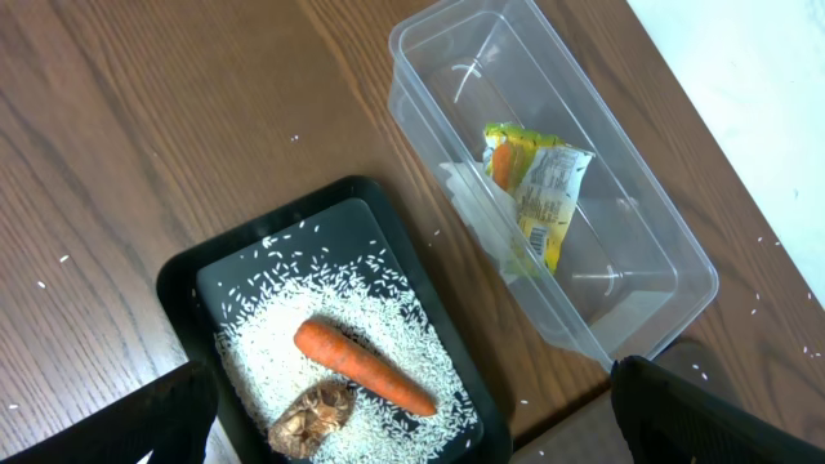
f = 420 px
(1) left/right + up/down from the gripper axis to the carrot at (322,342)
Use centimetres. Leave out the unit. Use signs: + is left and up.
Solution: [7.3, -15.2]
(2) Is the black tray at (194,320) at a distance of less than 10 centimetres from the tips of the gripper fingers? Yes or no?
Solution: no
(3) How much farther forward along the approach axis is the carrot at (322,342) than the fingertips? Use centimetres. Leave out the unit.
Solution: 18.9
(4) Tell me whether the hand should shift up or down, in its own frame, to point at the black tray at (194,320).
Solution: down
